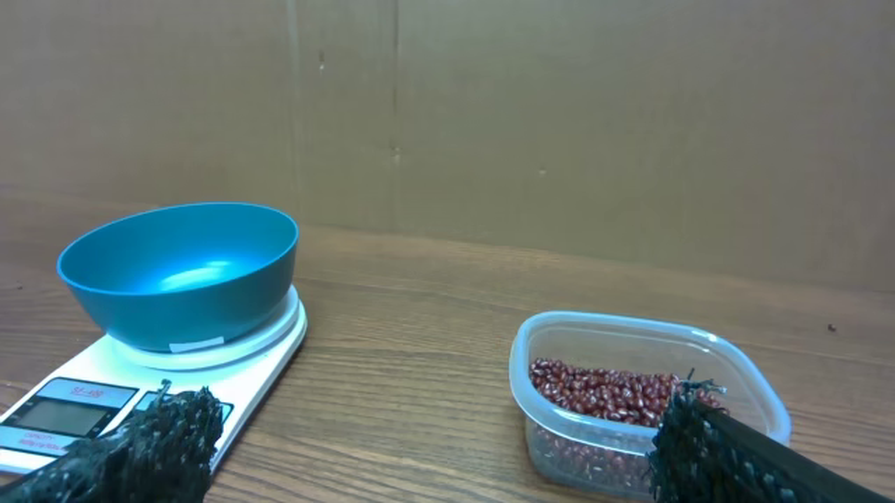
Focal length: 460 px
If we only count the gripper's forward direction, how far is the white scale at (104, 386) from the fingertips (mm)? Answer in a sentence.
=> That'd be 178mm.
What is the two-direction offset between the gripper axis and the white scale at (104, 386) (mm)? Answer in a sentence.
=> Move the gripper 244mm to the left and 152mm down.
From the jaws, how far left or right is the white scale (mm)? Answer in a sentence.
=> That's 244mm to the left.
